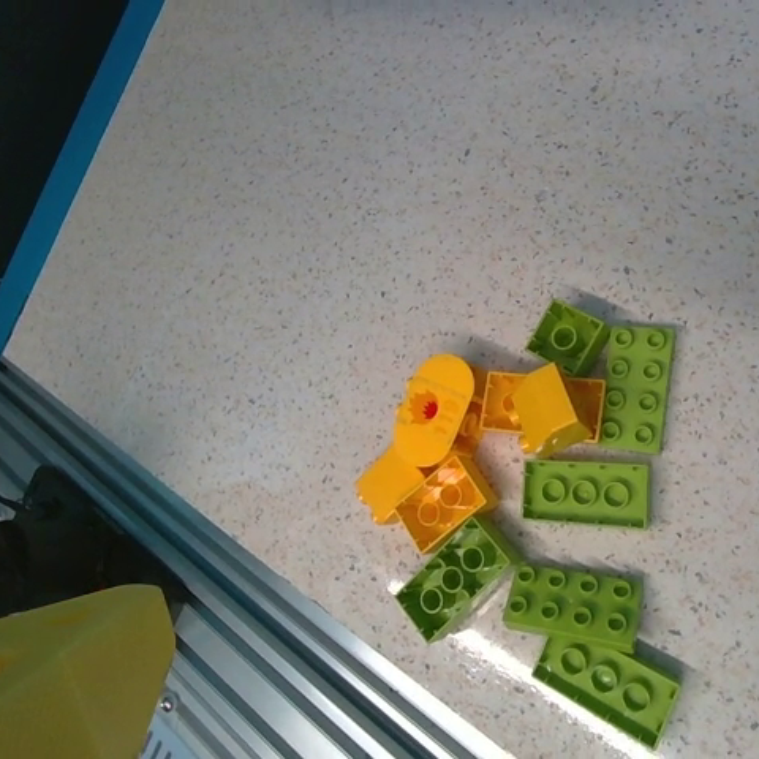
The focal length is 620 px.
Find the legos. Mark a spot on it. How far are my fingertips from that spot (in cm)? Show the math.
Where the fingertips would meet: pixel (474, 615), depth ≈ 9.3 cm
Legos: pixel (585, 492), depth ≈ 31.3 cm
Forward = object depth − fingertip depth = 31.3 − 9.3 = 22.0 cm
Right of the fingertips ≈ 5.9 cm
Down from the fingertips ≈ 1.9 cm
Total distance = √(forward² + right² + down²) = √(22.0² + 5.9² + 1.9²) = 22.9 cm
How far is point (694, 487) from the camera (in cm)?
30.0
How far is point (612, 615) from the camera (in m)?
0.28
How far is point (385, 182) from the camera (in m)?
0.42
